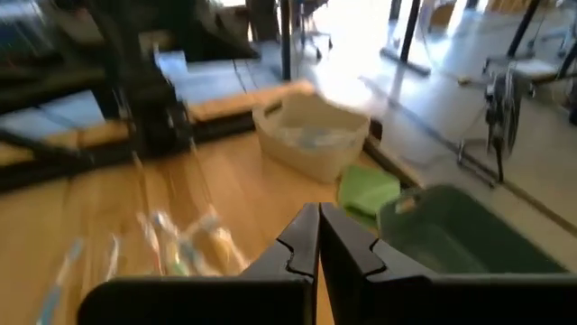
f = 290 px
Relative to the camera, pixel [248, 73] sits at a depth of 2.91 metres.
The scene depth at pixel [450, 143] is 2.03 metres.
From the viewpoint, pixel [396, 50] is farther than pixel [84, 216] by approximately 2.91 metres.
In camera coordinates, pixel [291, 72] has a depth of 2.96 metres.
